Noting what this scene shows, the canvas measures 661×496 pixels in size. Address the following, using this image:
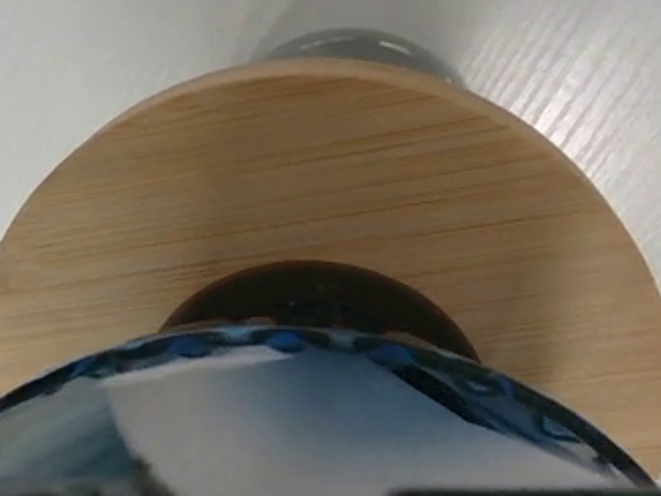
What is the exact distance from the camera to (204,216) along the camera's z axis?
126mm

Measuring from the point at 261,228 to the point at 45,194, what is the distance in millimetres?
36

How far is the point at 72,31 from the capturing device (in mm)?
254

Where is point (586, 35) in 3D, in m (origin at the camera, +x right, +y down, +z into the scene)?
(0.078, -0.065, 0.246)

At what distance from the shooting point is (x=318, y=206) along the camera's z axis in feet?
0.408

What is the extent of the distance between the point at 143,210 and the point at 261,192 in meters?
0.020

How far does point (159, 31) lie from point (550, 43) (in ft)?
0.401

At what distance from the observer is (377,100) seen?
0.390ft

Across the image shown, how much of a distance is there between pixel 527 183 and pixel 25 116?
20.0 centimetres

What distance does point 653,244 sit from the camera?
0.272m

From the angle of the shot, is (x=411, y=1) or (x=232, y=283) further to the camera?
(x=411, y=1)

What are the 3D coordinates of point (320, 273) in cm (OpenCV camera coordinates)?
(-0.2, 0.4, 12.7)

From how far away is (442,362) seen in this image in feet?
0.307

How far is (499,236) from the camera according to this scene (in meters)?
0.124

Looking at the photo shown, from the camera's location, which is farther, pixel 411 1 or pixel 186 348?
pixel 411 1

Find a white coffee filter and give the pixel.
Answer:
(299, 448)

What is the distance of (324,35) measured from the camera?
25.0 cm

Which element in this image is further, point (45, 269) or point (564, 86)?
point (564, 86)
